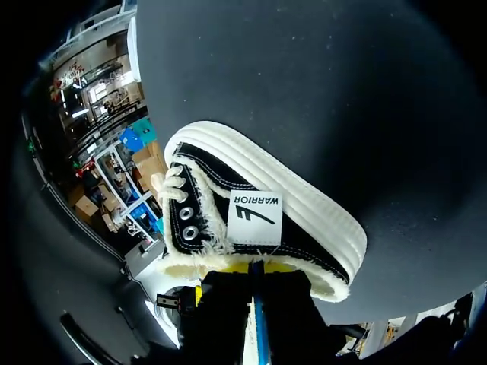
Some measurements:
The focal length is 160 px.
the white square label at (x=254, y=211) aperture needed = 35 mm
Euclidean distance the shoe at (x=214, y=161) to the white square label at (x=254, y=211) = 56 mm
